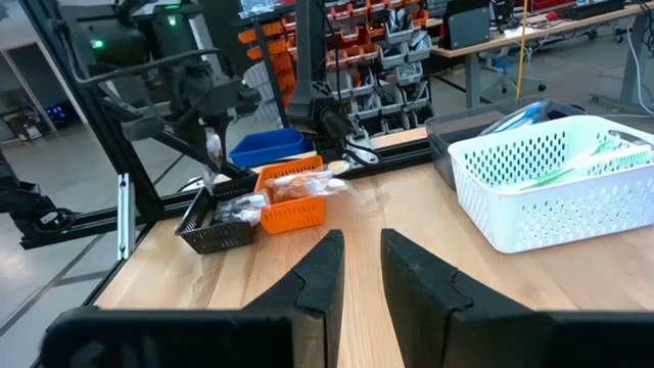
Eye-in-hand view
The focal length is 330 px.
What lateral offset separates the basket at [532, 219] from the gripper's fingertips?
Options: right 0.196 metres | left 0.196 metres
right 0.196 metres
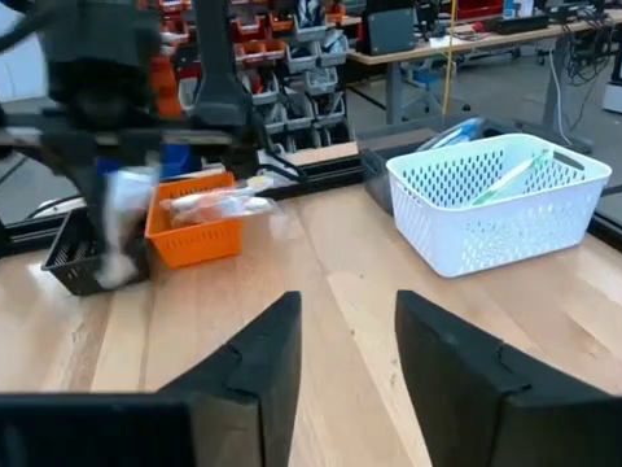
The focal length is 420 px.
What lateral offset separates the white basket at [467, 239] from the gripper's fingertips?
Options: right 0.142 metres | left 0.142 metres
right 0.142 metres
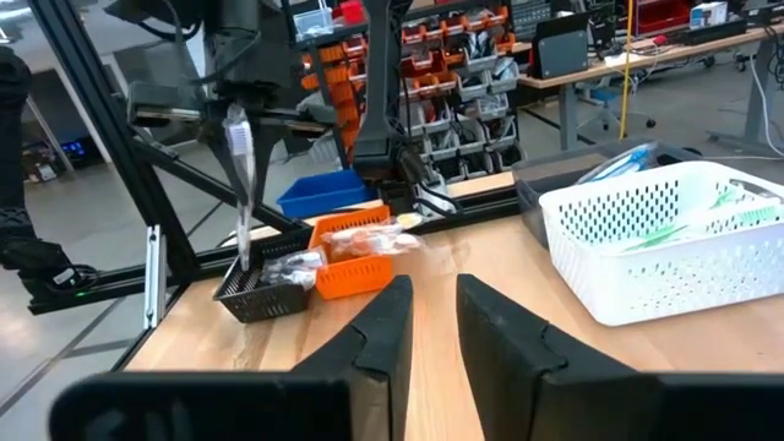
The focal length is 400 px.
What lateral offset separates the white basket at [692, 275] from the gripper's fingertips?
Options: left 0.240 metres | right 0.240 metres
right 0.240 metres
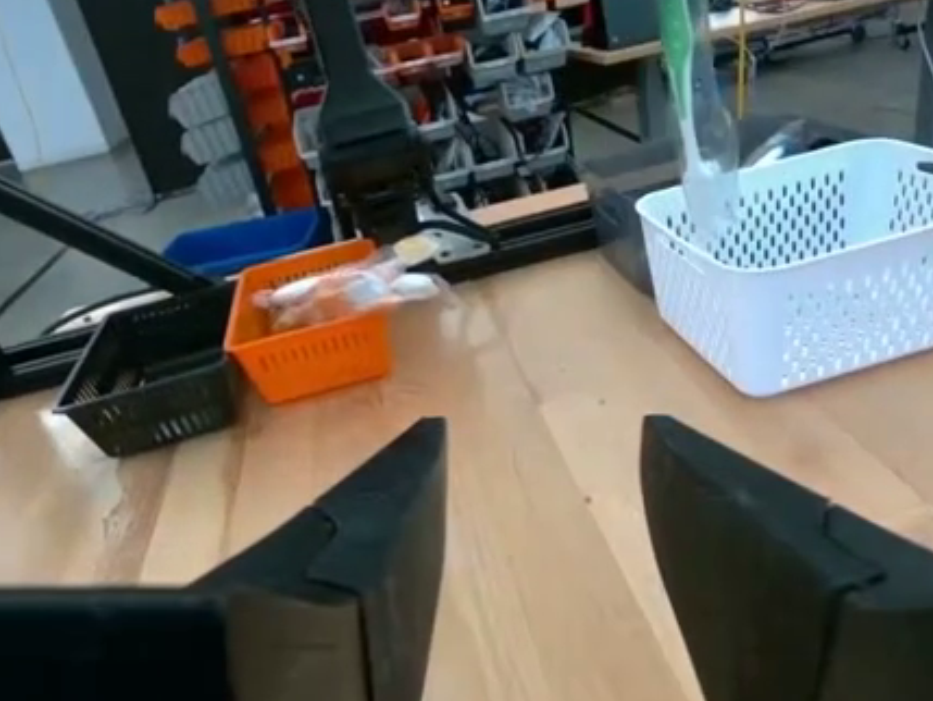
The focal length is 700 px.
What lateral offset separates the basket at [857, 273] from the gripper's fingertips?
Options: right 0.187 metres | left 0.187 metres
right 0.187 metres
